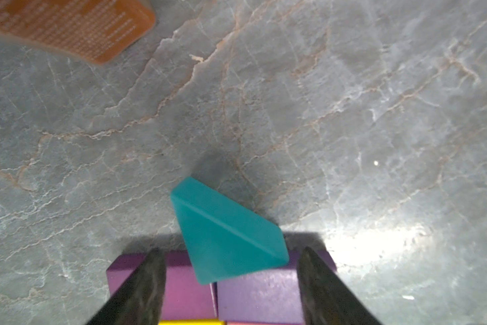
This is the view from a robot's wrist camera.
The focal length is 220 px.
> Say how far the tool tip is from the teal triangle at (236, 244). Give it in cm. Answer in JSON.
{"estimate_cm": 0.5}
